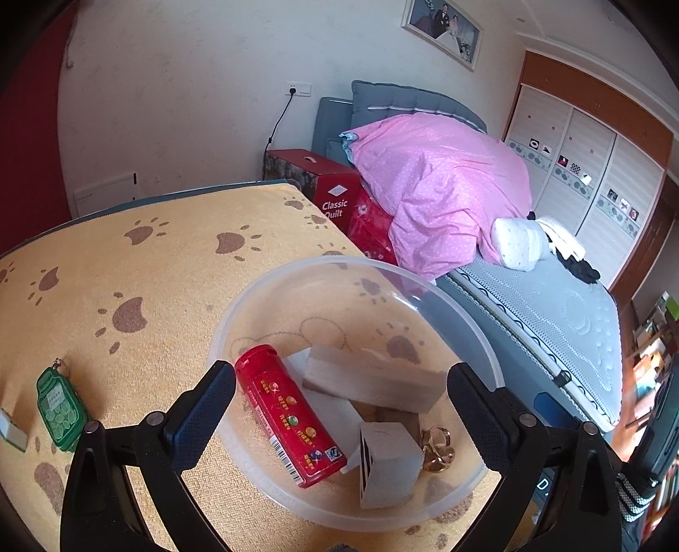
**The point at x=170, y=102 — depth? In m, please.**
approximately 0.857 meters

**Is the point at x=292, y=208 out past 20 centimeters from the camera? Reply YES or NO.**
YES

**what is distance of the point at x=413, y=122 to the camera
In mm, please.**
approximately 1274 millimeters

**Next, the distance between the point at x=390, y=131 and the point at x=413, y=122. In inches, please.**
approximately 6.3 inches

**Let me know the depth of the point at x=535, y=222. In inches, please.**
approximately 48.6 inches

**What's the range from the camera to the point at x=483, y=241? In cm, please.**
approximately 100.6 centimeters

